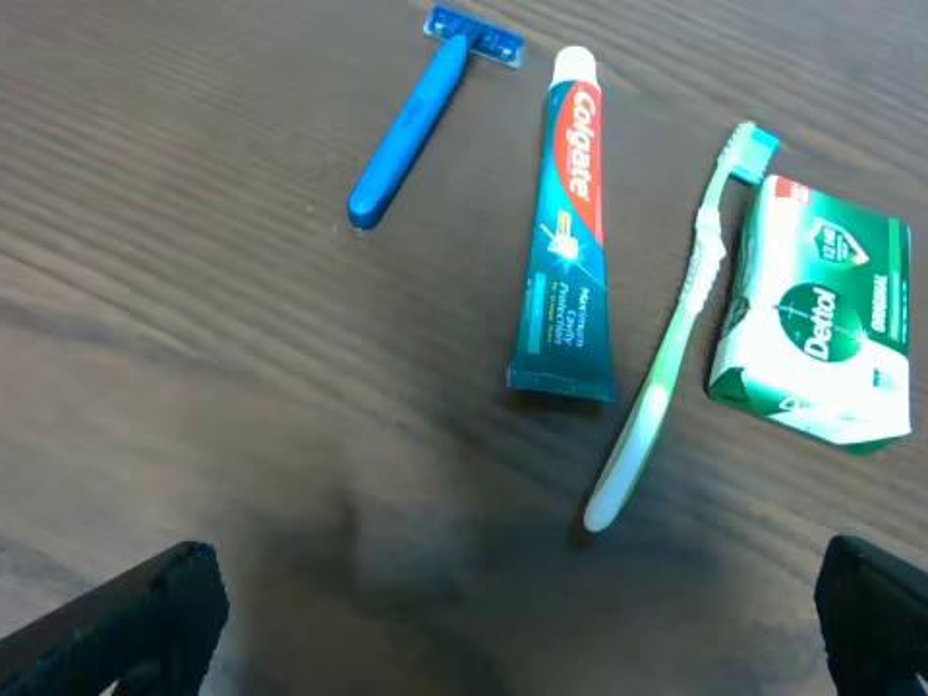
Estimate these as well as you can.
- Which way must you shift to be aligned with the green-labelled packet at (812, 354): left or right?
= right
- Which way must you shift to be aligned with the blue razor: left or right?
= left
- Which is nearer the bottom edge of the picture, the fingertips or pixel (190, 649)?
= pixel (190, 649)
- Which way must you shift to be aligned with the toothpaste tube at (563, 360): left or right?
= right
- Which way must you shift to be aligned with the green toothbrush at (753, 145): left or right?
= right
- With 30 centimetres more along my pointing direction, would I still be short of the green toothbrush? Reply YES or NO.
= NO
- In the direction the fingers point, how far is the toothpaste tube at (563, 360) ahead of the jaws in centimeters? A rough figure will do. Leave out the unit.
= 10
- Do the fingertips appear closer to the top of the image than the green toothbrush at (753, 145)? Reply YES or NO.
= NO
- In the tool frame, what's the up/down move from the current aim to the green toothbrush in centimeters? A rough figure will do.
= 3 up
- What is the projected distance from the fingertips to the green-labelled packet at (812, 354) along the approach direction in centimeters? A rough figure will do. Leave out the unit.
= 10
